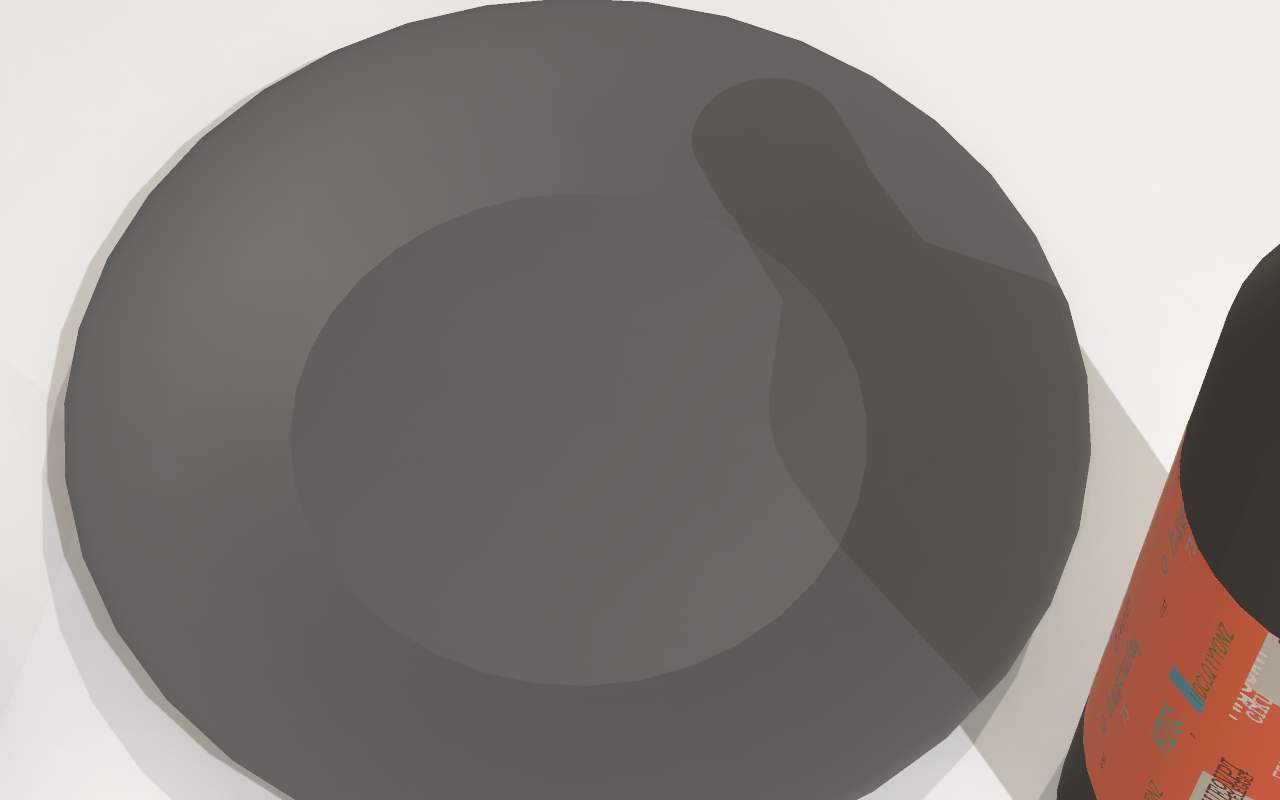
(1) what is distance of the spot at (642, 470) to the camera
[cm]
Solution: 64.0
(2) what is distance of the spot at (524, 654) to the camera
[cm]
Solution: 61.3
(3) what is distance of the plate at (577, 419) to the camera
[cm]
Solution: 64.8
